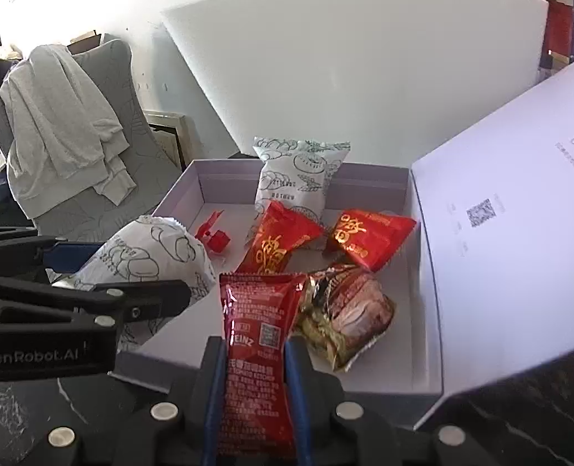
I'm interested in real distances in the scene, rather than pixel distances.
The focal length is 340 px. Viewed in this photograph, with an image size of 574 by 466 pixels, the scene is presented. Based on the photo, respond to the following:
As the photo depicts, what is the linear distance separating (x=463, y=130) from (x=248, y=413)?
0.29 metres

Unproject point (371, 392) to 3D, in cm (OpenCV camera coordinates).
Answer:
(4.3, 7.7, 15.1)

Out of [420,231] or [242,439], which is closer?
[242,439]

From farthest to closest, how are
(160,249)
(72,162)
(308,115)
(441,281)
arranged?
(72,162) > (308,115) > (441,281) > (160,249)

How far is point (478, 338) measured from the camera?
15.1 centimetres

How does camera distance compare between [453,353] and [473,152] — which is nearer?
[453,353]

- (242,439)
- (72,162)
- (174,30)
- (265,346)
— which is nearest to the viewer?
(242,439)

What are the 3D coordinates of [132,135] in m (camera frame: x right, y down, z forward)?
(-0.411, -0.271, 0.833)

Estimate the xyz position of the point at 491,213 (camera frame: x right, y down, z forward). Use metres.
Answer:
(0.134, -0.015, 0.195)

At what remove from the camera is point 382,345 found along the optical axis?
23.0 centimetres

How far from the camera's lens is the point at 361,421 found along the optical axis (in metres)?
0.07

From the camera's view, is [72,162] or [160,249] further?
[72,162]

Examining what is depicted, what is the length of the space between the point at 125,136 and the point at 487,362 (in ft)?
3.03

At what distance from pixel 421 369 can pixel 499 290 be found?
72 millimetres

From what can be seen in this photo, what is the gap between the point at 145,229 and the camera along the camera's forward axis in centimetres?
16.3

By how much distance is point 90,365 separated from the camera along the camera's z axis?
0.303 feet

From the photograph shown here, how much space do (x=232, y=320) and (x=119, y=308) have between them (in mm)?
45

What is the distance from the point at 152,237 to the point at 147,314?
0.132 ft

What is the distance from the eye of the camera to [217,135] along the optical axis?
856 millimetres

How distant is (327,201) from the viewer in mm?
346

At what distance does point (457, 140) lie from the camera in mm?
272

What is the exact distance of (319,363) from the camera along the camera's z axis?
0.723 feet
